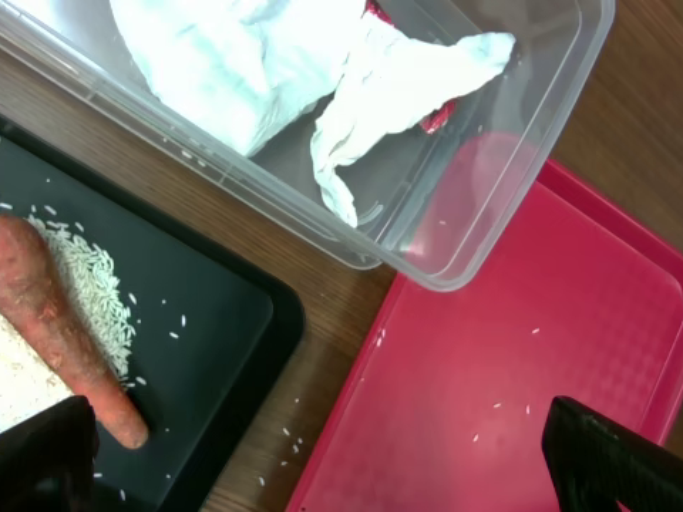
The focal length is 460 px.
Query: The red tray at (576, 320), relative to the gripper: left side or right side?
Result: right
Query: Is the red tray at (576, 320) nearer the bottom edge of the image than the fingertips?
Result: no
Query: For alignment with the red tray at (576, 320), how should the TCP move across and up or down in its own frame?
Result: right by 20.5 cm, down by 13.8 cm
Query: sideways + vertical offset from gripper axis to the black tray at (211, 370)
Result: left by 7.0 cm, down by 11.8 cm
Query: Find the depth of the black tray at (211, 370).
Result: approximately 28.8 cm
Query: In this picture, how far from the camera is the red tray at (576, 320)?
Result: approximately 37.2 cm
